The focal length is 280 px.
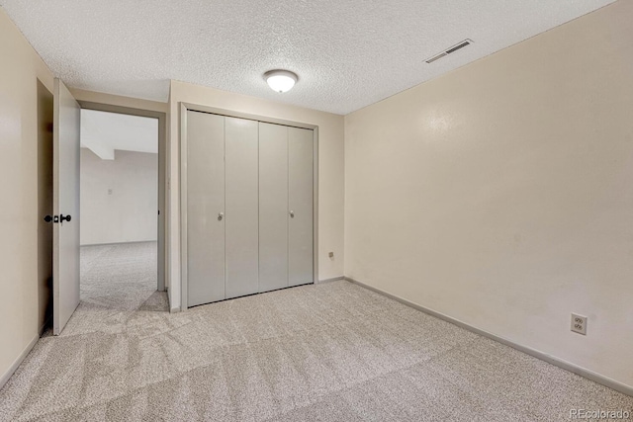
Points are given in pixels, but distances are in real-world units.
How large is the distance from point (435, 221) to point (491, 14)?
1.67 meters

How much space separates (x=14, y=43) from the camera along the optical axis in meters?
1.87

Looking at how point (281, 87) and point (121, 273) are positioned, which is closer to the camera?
point (281, 87)

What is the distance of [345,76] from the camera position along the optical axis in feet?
8.83

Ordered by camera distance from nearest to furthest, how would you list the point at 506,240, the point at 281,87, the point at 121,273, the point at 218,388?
the point at 218,388 → the point at 506,240 → the point at 281,87 → the point at 121,273

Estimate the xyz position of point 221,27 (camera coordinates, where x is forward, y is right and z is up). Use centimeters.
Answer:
(193, -66, 128)

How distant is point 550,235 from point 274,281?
9.01 ft

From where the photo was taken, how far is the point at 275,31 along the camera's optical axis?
6.45ft

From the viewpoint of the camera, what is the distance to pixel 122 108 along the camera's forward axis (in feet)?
10.4

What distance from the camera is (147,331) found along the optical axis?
7.87 ft

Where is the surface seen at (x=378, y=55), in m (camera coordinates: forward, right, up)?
(2.30, 0.51, 1.29)

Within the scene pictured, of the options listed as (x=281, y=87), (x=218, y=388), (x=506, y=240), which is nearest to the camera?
(x=218, y=388)

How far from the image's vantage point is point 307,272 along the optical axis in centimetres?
372

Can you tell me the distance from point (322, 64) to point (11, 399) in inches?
121

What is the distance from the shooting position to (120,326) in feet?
8.17

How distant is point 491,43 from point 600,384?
2433 mm

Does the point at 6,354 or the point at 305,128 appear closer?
the point at 6,354

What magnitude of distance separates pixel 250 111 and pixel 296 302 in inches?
88.9

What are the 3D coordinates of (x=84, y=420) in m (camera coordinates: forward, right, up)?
(1.41, -1.18, -1.06)

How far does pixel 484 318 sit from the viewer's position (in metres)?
2.34

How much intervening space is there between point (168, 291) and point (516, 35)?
3.98 metres

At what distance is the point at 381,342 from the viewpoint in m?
2.23

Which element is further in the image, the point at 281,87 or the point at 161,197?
the point at 161,197
